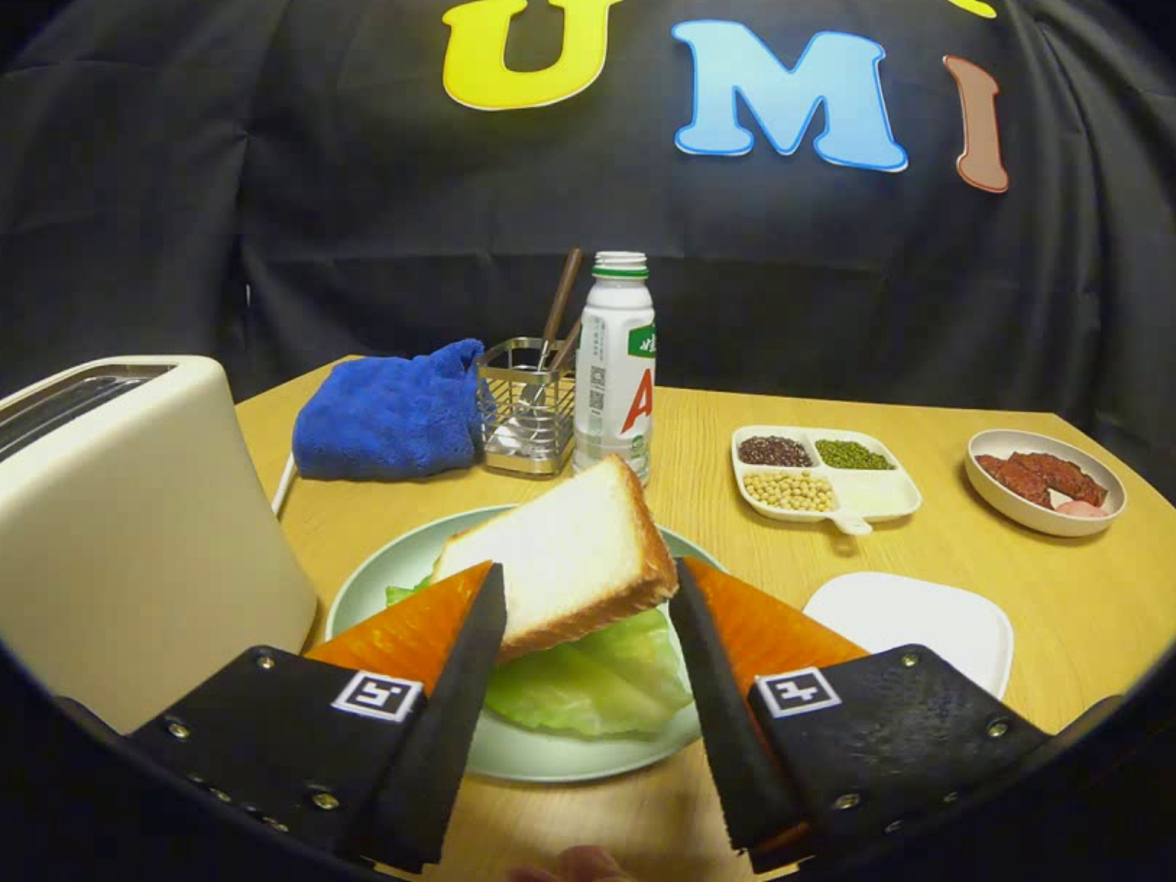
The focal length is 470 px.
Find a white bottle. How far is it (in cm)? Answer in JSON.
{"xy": [618, 370], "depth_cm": 32.9}
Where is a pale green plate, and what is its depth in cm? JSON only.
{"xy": [363, 593], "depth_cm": 21.2}
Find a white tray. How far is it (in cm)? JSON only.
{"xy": [913, 622], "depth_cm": 18.6}
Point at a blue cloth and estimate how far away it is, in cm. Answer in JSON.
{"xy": [385, 418], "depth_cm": 38.0}
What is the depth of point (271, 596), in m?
0.16
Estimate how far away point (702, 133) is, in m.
0.59
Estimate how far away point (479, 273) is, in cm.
71.6
